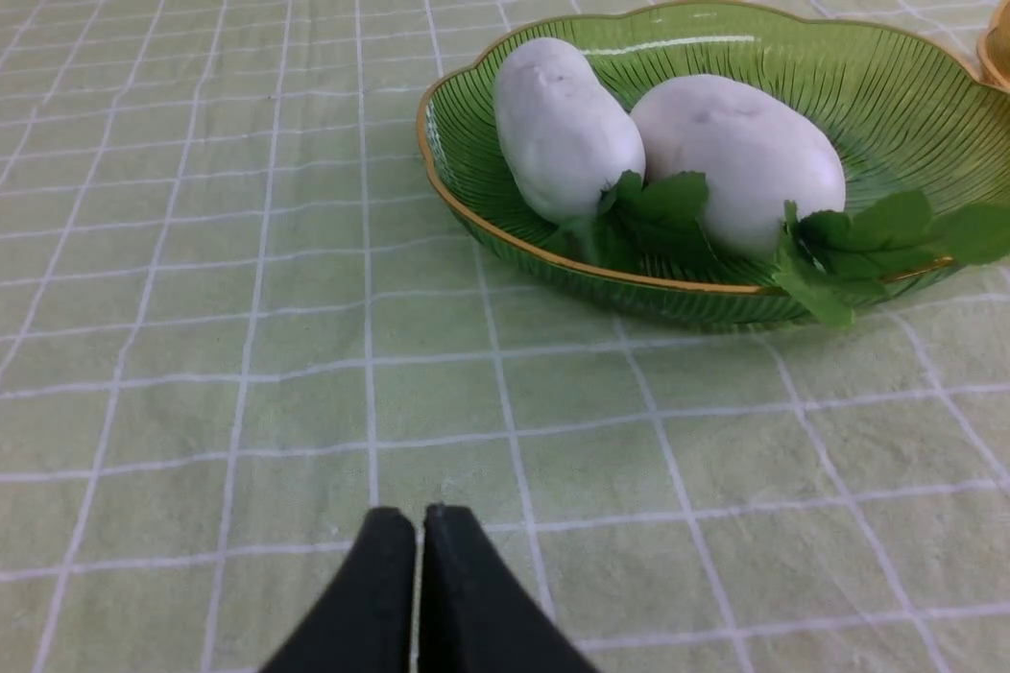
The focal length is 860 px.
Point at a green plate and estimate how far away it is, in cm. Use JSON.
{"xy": [885, 87], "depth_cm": 40.1}
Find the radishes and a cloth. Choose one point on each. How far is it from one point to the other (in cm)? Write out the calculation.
Radishes: pixel (563, 124), depth ≈ 34.1 cm
Cloth: pixel (69, 383), depth ≈ 32.7 cm
Offset across the image ≈ 21.4 cm
Depth offset = 34.1 - 32.7 = 1.4 cm
Distance = √(offset across the image² + depth offset²) = √(21.4² + 1.4²) = 21.4 cm
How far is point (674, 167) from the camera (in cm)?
33.8
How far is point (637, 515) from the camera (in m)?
0.261
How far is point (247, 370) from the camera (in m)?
0.324
